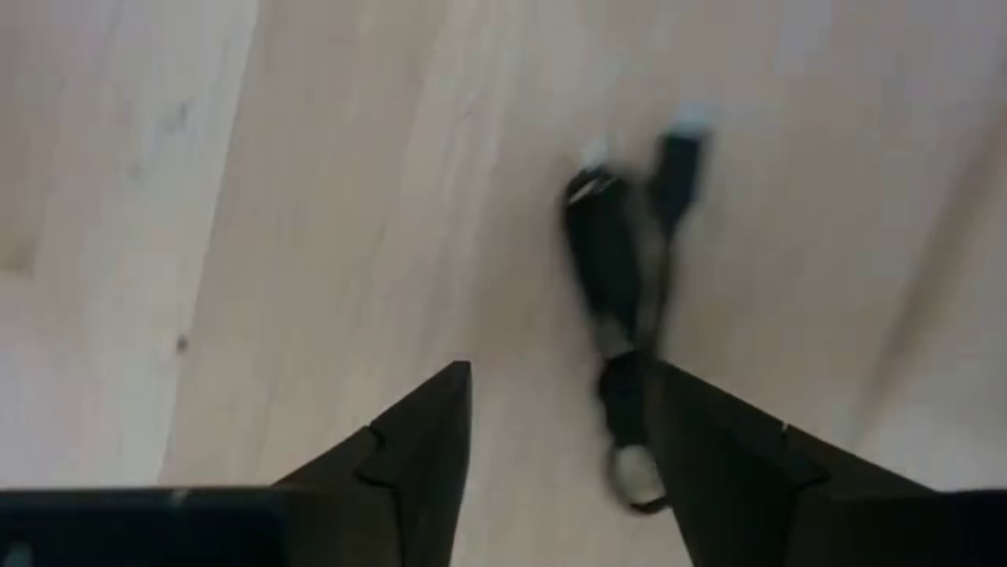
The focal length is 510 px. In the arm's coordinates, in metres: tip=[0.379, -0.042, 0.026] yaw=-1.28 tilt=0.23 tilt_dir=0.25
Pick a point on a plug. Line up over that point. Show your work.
Plug: at (619, 263)
Where the gripper would land: (543, 343)
Offset right in the image ≈ 0.018 m
Offset up in the image ≈ 0.023 m
Image right, in the arm's axes = (cos(yaw), sin(yaw)) = (cos(-1.28), sin(-1.28)) = (0.287, -0.958)
Image up, in the arm's axes = (-sin(yaw), cos(yaw)) = (0.958, 0.287)
Move = offset right × image right + offset up × image up = 0.018 × (0.287, -0.958) + 0.023 × (0.958, 0.287) = (0.027, -0.011) m
Goal = tip + move = (0.379, -0.042) + (0.027, -0.011) = (0.406, -0.053) m
Length of the move = √(0.027² + (-0.011)²) = 0.029 m
Lined up already (within 0.02 m)? 0.029 ≥ 0.02, so no
